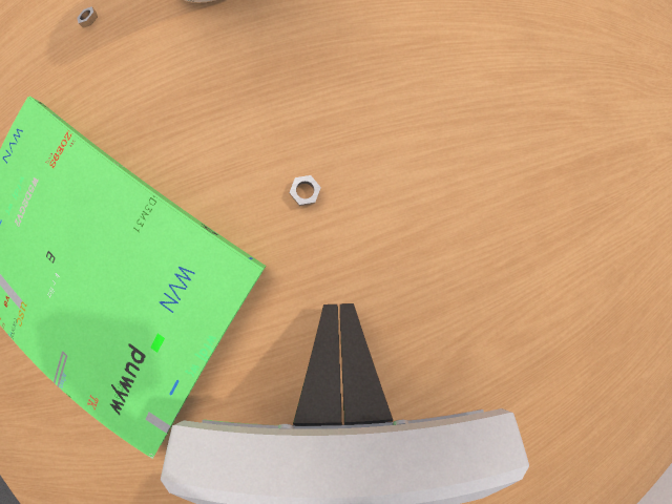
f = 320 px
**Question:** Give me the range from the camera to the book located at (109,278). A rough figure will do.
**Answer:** Roughly 0.13 meters.

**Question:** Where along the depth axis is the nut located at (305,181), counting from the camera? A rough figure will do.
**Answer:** Roughly 0.14 meters.

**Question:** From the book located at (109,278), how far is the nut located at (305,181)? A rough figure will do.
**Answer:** Roughly 0.11 meters.

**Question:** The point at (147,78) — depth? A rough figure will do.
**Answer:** Roughly 0.14 meters.

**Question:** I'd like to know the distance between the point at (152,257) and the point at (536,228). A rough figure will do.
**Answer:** Roughly 0.21 meters.

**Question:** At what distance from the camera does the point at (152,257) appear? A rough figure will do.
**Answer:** Roughly 0.13 meters.

